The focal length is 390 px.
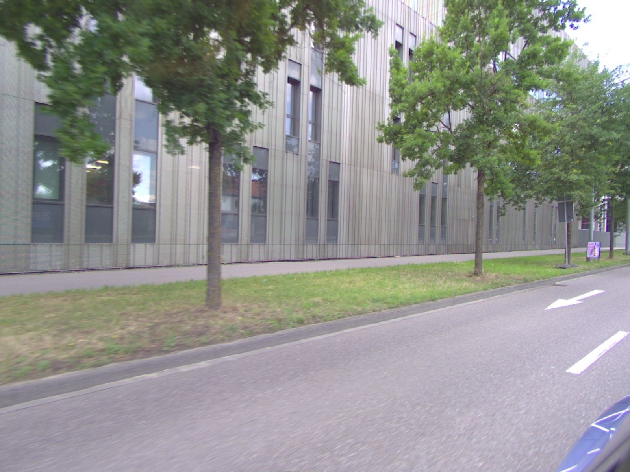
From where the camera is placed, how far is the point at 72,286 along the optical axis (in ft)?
27.6

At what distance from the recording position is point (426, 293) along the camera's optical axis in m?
8.92

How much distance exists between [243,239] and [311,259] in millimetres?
3618

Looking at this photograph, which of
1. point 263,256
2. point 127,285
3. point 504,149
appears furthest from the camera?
point 263,256

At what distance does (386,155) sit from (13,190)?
16318 millimetres

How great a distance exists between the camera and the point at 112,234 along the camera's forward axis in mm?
11348

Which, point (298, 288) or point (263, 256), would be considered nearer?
point (298, 288)

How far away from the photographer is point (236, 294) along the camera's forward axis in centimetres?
817

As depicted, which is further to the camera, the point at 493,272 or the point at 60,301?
the point at 493,272

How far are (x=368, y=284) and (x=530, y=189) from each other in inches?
483

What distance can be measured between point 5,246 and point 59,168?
7.98ft

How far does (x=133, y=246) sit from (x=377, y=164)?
12738 millimetres

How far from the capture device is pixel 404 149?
39.6 ft

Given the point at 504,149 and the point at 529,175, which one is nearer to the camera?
the point at 504,149

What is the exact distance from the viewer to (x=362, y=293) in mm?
8895

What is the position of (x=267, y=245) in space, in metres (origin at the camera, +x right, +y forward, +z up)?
(-1.90, 15.54, -0.37)

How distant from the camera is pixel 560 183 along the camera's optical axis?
721 inches

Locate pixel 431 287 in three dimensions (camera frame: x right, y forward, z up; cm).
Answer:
(300, 1034, -128)

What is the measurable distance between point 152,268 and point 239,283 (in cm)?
386

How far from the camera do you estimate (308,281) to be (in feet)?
35.0

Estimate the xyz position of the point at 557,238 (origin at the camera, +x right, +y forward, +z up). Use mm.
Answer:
(24150, 40750, -201)

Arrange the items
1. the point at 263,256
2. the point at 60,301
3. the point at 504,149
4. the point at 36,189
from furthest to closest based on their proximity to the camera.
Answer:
the point at 263,256 → the point at 504,149 → the point at 36,189 → the point at 60,301

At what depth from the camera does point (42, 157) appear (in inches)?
407
